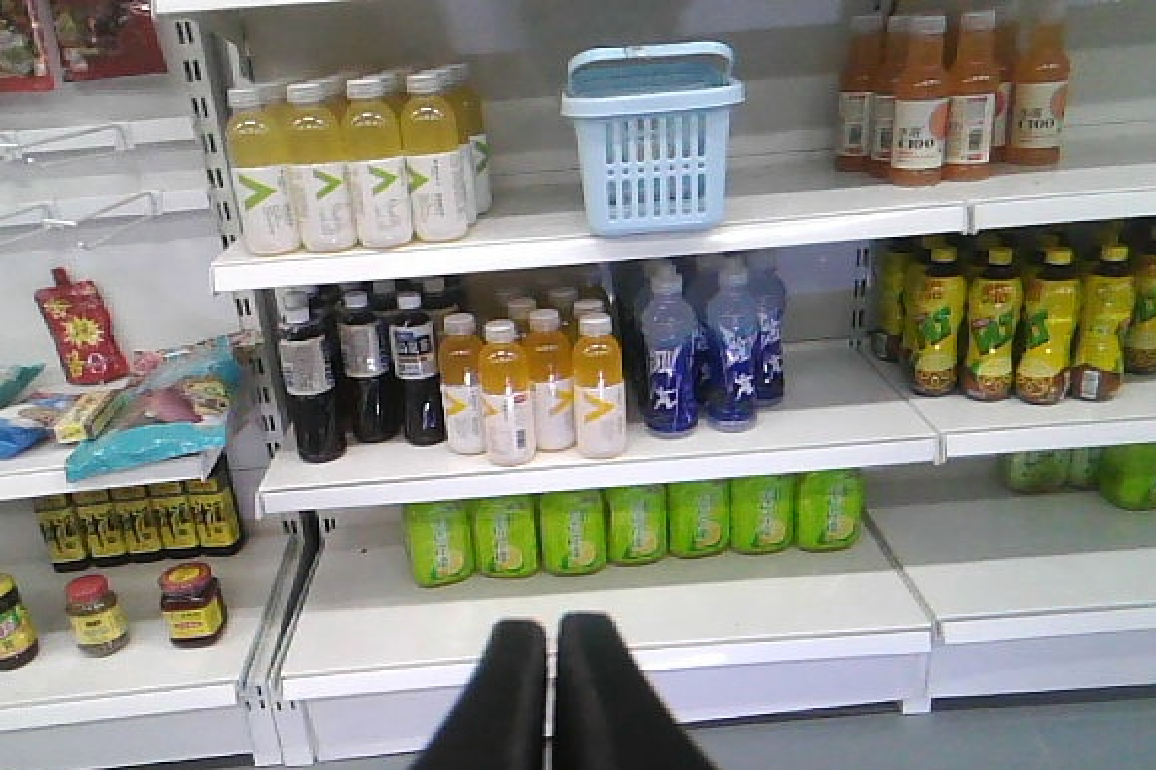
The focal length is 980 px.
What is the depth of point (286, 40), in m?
1.382
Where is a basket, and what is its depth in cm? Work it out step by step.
Position in the image: (648, 148)
Edges: (577, 144), (730, 134)
Apparent size = sqrt((730 - 577)^2 + (144 - 134)^2) = 153 px
Actual size ≈ 16.7 cm
Depth = focal length * actual size / apparent size = 980 * 16.7 / 153 = 107.0 cm
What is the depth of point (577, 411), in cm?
127.5
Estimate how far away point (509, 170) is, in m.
1.461
